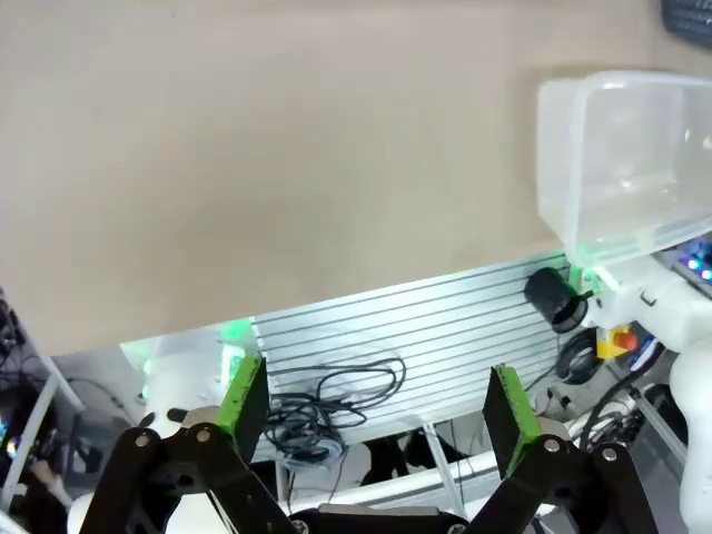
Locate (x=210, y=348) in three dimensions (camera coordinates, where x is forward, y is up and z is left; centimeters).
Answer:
(59.8, -11.9, 22.7)

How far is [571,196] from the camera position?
0.344 m

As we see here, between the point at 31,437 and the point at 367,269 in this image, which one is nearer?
the point at 367,269

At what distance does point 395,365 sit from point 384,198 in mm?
403

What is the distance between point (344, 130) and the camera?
378mm

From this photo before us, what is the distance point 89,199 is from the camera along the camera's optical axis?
0.359 meters

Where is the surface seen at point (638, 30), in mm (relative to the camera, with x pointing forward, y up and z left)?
(357, 313, -364)

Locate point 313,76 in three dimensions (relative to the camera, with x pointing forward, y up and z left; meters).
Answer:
(0.347, 0.185, 0.040)

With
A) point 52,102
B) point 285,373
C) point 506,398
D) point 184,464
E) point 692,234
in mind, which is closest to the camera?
point 184,464

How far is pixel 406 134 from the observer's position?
1.282 feet

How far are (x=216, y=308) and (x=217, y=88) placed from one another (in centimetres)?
24.6

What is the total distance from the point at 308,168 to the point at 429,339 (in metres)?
0.437

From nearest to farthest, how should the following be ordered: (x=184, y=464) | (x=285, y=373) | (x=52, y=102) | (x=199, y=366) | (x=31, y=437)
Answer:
(x=184, y=464), (x=52, y=102), (x=199, y=366), (x=285, y=373), (x=31, y=437)

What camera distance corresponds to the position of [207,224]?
15.76 inches

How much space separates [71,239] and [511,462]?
46.4cm

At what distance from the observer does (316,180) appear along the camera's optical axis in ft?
1.310

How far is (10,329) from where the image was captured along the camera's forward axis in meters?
1.278

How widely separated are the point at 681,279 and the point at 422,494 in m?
0.676

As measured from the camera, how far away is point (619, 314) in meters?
0.649

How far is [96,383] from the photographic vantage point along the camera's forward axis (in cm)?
147.2

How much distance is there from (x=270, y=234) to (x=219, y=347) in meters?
0.280

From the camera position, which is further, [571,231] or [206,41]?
[571,231]

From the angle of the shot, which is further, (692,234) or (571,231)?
(692,234)
